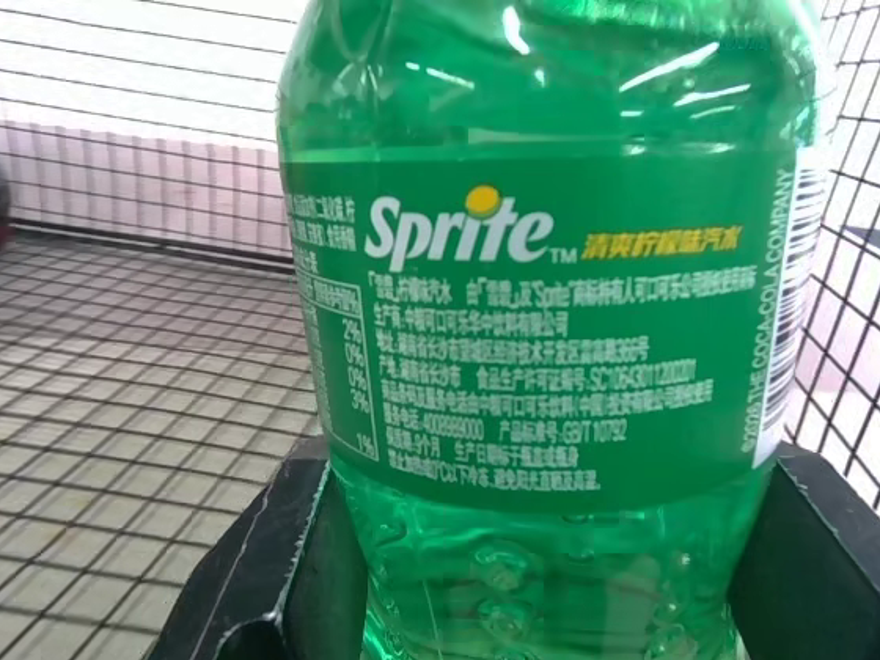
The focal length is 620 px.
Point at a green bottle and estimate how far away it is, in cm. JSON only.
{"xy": [484, 310], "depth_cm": 5.7}
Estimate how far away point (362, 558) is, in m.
0.082
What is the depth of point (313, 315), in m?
0.069
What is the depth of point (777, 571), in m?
0.075
